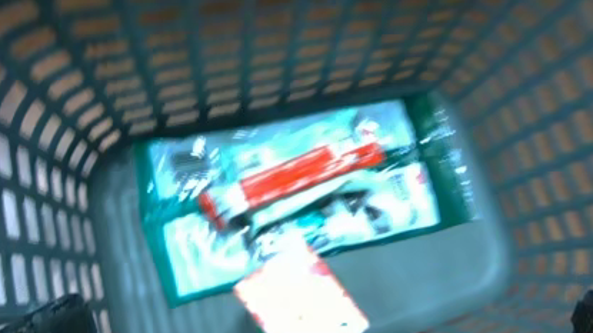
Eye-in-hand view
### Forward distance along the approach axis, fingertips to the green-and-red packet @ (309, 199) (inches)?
about 10.8 in

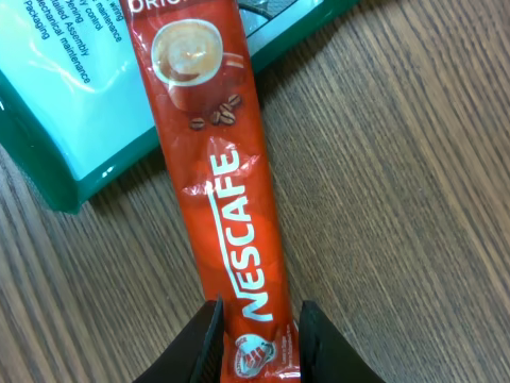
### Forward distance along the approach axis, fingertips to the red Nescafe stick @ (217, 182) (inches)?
about 0.4 in

